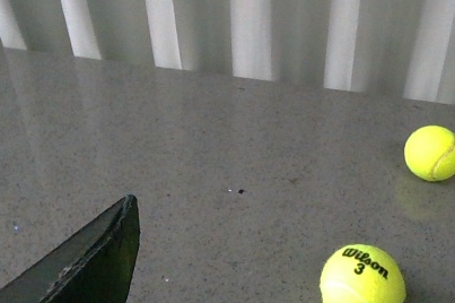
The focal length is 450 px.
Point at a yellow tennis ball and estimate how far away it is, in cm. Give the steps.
Location: (362, 286)
Opposite edges: (320, 287), (404, 287)
Size in the image = 404 − 320 = 84 px
Actual size ≈ 6.7 cm
Distance = focal length × actual size / size in the image = 450 × 6.7 / 84 = 35.9 cm
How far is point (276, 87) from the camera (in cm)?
74.6
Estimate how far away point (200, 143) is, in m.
0.596
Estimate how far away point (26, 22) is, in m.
0.809
